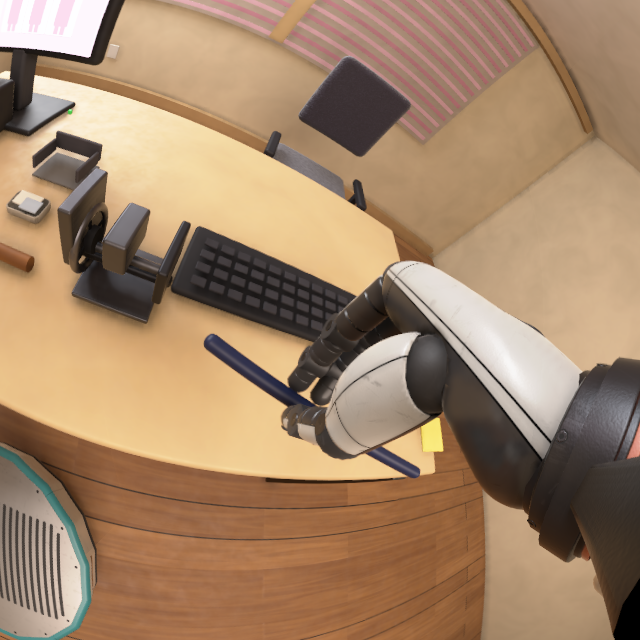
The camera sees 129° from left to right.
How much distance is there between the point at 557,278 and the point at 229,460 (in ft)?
9.058

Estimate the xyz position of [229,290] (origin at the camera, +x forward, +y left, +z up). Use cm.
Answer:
(45.2, 14.9, 4.9)

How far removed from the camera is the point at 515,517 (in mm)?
1505

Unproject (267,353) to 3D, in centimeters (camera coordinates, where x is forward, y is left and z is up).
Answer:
(47.4, 8.9, -5.7)

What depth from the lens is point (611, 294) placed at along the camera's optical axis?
1.402 m

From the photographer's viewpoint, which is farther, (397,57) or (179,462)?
(397,57)

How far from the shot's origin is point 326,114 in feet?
3.880

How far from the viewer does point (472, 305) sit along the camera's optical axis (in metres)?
0.097

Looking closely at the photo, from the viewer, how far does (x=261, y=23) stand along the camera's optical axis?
121.2 cm

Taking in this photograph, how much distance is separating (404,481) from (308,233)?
1.495m

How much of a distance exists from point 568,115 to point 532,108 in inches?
19.14

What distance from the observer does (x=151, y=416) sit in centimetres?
31.6

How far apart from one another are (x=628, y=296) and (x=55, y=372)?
2926 mm

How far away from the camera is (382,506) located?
1.285 metres

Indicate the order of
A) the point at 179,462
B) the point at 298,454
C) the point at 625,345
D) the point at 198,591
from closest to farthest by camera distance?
the point at 179,462 → the point at 298,454 → the point at 198,591 → the point at 625,345

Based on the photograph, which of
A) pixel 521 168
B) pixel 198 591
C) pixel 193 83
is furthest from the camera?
pixel 521 168

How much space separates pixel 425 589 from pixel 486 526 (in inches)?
36.91

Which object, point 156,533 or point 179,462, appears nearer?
point 179,462

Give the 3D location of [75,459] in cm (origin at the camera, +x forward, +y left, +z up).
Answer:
(64.2, 84.7, -48.4)

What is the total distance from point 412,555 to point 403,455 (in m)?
1.334

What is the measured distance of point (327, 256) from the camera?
705 mm

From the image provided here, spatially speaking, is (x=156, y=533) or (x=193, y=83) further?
(x=193, y=83)

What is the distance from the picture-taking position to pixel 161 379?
13.69 inches
